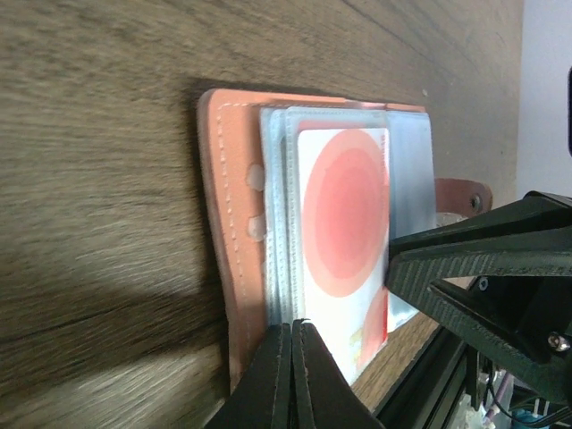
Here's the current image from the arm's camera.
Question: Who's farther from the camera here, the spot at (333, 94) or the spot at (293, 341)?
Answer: the spot at (333, 94)

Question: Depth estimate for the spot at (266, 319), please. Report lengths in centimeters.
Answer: 9.1 centimeters

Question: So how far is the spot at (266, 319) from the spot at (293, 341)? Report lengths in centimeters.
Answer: 1.3 centimeters

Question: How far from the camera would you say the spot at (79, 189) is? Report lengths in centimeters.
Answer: 6.1 centimeters

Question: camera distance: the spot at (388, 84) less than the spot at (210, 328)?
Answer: no

